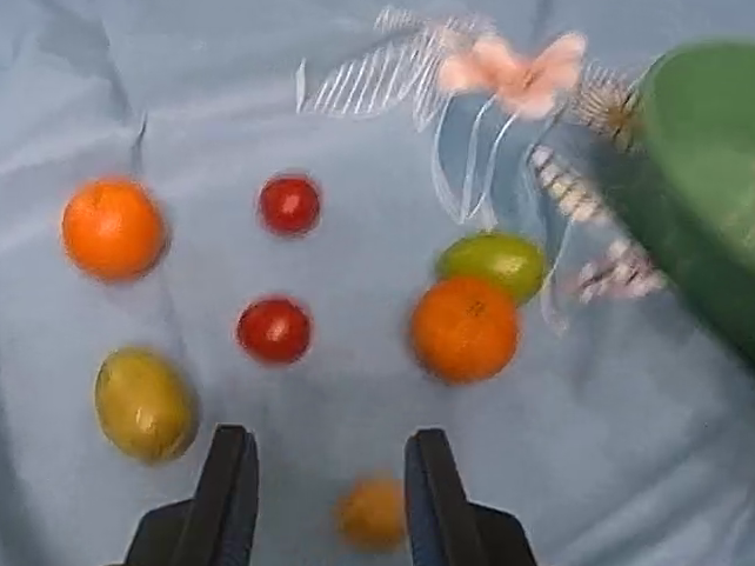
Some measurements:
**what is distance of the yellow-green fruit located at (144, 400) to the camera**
about 24.1 centimeters

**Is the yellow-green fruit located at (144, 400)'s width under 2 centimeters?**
no

